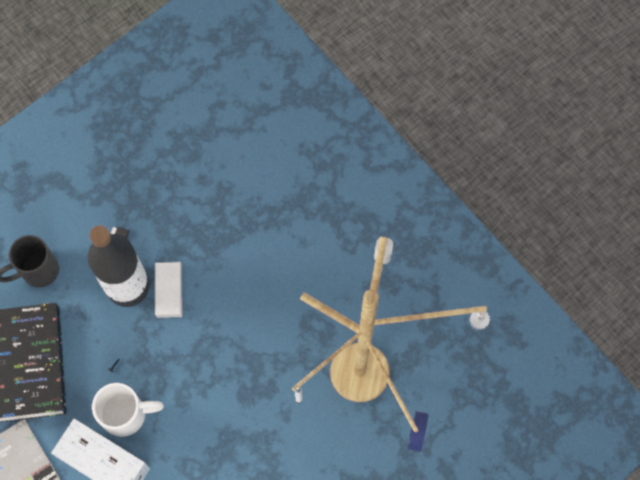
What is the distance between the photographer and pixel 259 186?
229.5 centimetres

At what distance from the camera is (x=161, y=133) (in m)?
2.325

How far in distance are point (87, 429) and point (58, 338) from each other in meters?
0.180

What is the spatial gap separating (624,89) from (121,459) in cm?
171.1

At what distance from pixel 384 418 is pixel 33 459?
591mm

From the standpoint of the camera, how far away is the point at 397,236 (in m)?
2.268

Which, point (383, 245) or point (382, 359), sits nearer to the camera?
point (383, 245)

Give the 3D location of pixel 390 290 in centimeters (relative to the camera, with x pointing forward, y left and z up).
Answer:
(223.9, -12.3, -8.8)

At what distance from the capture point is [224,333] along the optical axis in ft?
7.272

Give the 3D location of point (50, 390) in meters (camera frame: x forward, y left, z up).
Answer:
(2.153, 0.451, -0.252)

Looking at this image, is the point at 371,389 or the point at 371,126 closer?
the point at 371,389

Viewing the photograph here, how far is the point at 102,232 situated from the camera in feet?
6.413

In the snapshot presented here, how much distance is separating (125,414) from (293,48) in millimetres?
735

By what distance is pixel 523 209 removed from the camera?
10.164 ft

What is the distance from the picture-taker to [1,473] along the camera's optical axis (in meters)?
2.135

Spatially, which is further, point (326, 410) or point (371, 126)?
point (371, 126)

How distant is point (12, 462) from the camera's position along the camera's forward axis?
2.140 metres
